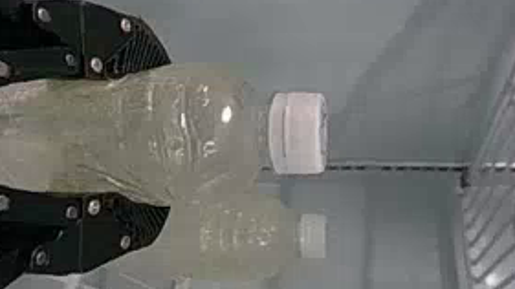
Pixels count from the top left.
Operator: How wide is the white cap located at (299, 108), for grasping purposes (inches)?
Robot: ~0.8 inches
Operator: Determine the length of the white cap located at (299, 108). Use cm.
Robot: ~2.9 centimetres
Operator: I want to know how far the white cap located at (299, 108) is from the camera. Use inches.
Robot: ~5.4 inches
